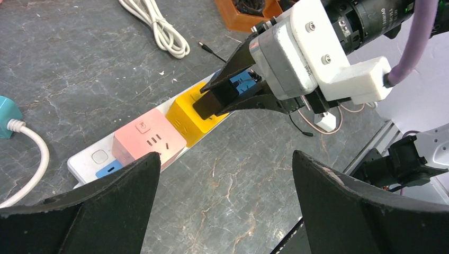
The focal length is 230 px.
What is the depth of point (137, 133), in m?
0.249
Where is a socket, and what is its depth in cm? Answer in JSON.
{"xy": [149, 135], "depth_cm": 25.3}
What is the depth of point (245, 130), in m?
0.439
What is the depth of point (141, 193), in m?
0.116
